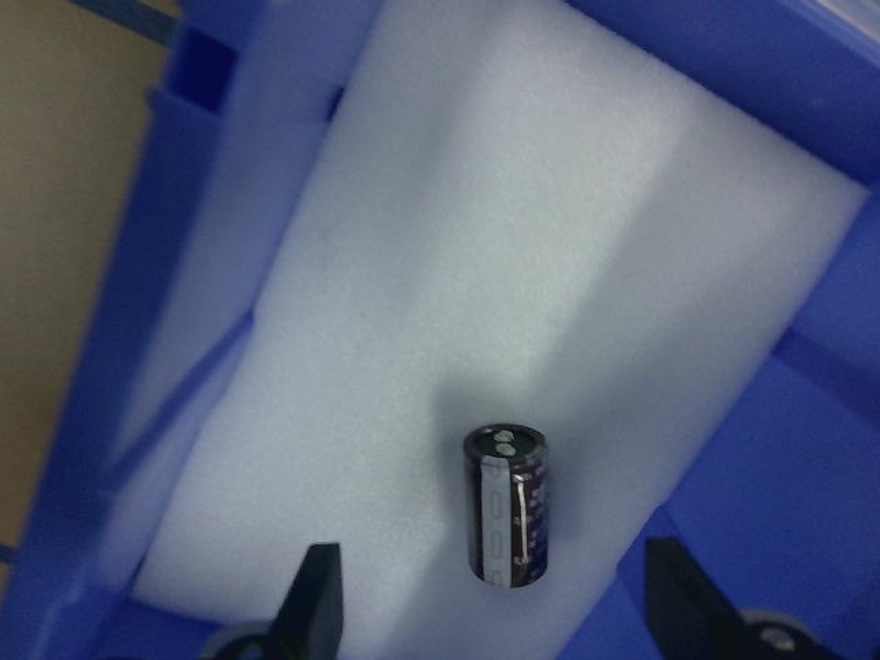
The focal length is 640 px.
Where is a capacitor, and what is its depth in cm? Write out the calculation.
Pixel: (505, 454)
Opposite edges: (506, 424), (506, 586)
Span in the image = 586 - 424 = 162 px
Actual span ≈ 6.1 cm
Distance from the camera = focal length · actual span / span in the image = 640 · 6.1 / 162 = 24.1 cm
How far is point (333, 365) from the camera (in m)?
0.238
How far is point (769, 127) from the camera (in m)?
0.219
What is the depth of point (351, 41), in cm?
19.2
